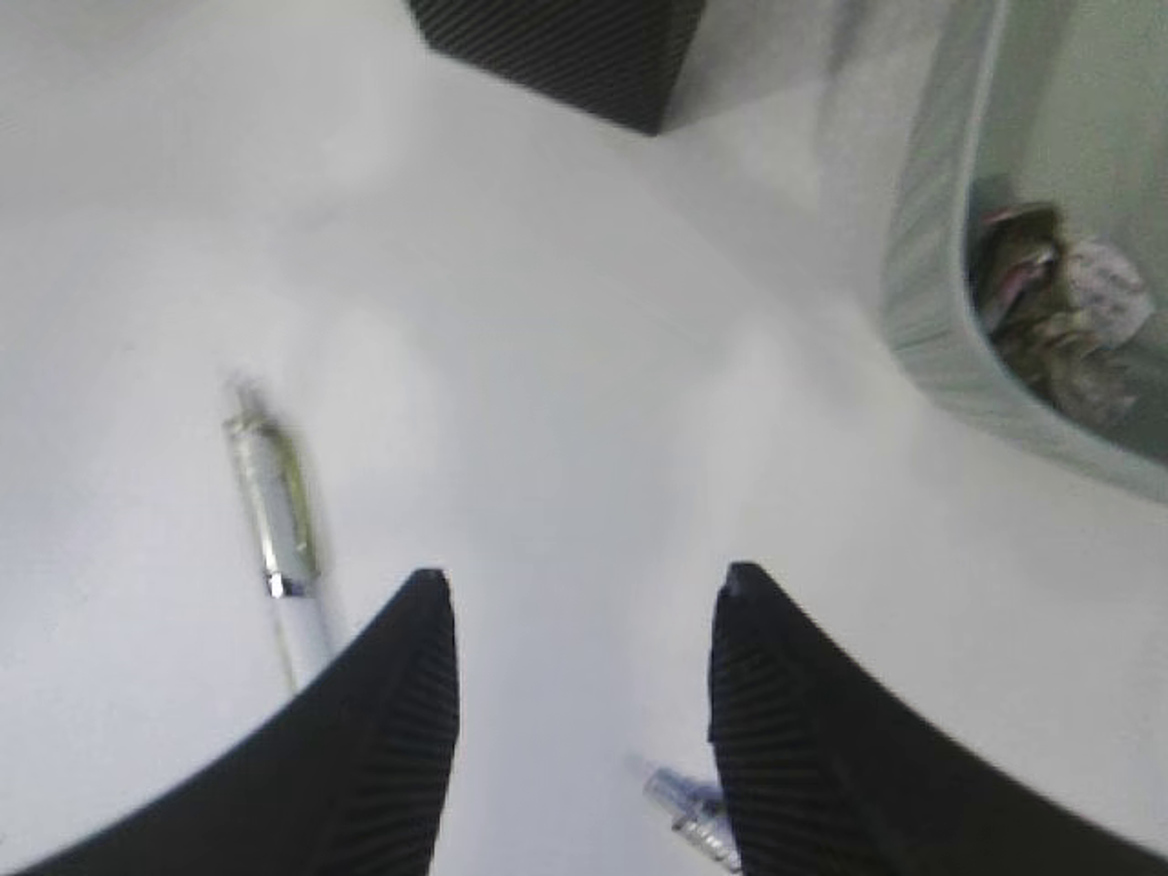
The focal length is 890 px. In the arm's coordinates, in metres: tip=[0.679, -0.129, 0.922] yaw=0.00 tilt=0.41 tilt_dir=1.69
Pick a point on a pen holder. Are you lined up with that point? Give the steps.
Pen holder: pixel (603, 55)
Spot straight below the gripper: (595, 486)
Error right in the image ≈ 0.003 m
Error up in the image ≈ 0.107 m
Image right, in the arm's axes = (cos(yaw), sin(yaw)) = (cos(0.00), sin(0.00)) = (1.000, 0.000)
Image up, in the arm's axes = (-sin(yaw), cos(yaw)) = (0.000, 1.000)
Move = error right * image right + error up * image up = 0.003 * (1.000, 0.000) + 0.107 * (0.000, 1.000) = (0.003, 0.107) m
New position = tip + move = (0.679, -0.129) + (0.003, 0.107) = (0.682, -0.022) m
Distance to move = sqrt(0.003^2 + 0.107^2) = 0.107 m
Lined up (within 0.02 m)? 0.107 >= 0.02, so no
